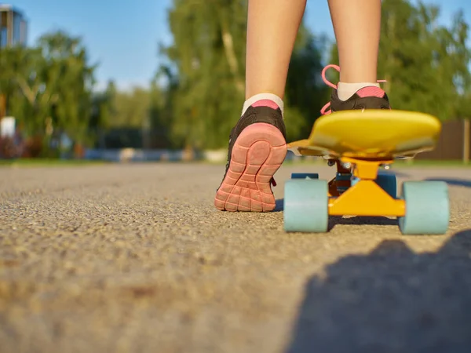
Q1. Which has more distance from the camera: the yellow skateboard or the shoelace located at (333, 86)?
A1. shoelace

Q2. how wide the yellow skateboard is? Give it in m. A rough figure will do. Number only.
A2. 0.12

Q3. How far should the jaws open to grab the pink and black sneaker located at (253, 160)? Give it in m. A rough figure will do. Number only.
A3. 0.07

